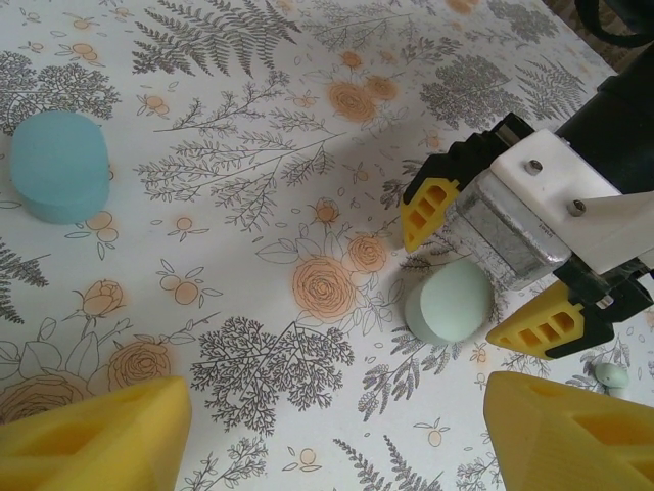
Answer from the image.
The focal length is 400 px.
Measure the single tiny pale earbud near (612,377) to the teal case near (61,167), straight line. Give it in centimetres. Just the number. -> 35.9
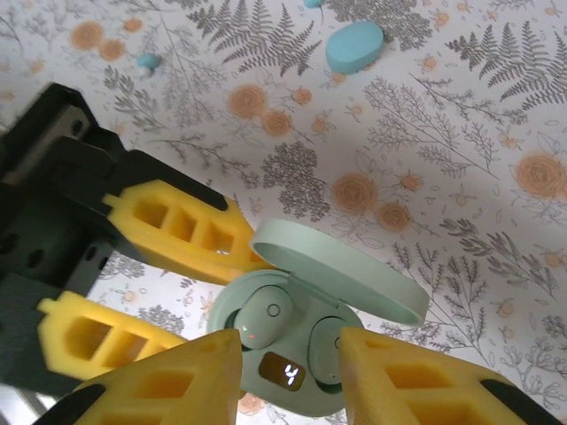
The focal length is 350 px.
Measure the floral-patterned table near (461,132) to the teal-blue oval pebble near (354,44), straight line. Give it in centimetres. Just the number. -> 13.5
